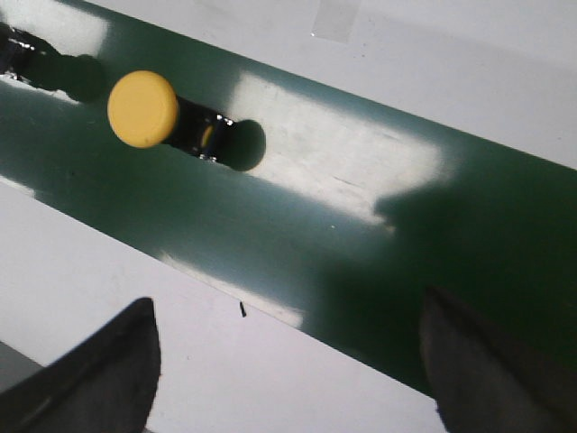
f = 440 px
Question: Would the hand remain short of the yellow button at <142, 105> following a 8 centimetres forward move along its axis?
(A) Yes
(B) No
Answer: A

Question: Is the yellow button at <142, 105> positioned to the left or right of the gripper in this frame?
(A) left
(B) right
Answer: A

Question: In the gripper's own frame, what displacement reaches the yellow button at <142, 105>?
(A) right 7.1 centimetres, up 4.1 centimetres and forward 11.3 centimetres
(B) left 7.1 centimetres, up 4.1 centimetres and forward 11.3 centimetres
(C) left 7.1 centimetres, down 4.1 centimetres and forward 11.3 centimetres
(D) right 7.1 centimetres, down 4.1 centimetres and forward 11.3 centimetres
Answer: B

